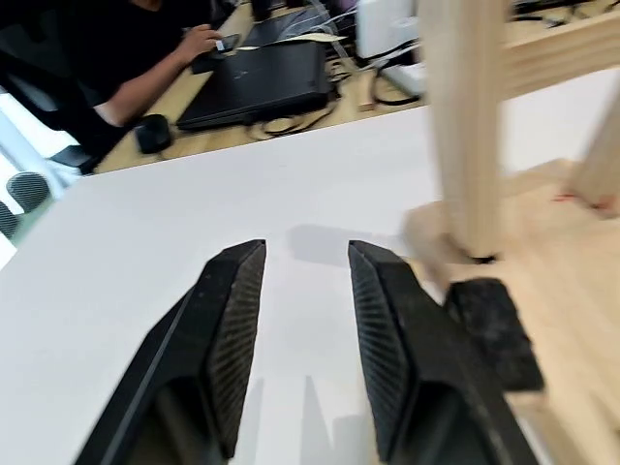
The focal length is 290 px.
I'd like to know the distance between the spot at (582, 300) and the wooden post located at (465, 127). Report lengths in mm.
about 119 millimetres
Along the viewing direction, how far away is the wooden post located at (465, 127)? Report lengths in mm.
about 133 millimetres
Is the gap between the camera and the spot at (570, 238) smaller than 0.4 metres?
yes
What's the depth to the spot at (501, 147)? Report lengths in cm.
about 14.3 centimetres
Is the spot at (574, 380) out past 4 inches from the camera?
yes
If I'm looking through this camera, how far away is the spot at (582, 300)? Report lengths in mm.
about 161 millimetres
